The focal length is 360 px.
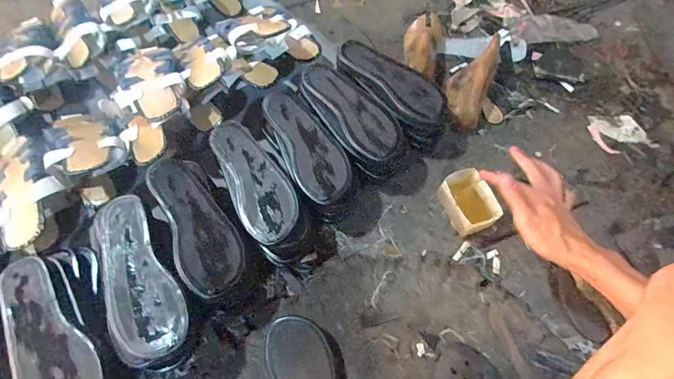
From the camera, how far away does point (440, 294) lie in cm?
57.7

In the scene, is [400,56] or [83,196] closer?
[83,196]

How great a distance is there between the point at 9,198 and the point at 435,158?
0.714m

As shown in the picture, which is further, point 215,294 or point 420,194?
point 420,194

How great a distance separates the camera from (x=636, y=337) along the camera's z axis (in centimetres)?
23.9

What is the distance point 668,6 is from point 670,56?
137mm

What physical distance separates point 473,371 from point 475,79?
51.4 centimetres

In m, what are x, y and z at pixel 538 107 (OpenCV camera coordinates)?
(0.413, -0.168, 0.744)

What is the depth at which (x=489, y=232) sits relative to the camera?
630 mm

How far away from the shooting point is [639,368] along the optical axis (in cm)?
22.8

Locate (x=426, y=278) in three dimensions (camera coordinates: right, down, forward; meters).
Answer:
(0.144, 0.143, 0.586)

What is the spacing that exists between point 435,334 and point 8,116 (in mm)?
831

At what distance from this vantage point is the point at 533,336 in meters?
0.546

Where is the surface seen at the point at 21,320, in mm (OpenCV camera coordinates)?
(-403, 167, 465)

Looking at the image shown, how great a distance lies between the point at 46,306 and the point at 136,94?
33.7 centimetres

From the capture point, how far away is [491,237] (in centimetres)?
62.7

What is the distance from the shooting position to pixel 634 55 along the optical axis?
2.652 feet

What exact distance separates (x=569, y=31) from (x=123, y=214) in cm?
99.2

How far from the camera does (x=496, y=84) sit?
77.3 cm

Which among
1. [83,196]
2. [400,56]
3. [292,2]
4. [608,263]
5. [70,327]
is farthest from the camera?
[292,2]

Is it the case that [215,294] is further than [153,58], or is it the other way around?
[153,58]

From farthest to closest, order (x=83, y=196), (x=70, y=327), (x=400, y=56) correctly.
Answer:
1. (x=400, y=56)
2. (x=83, y=196)
3. (x=70, y=327)

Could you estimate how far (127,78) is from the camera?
61.7cm
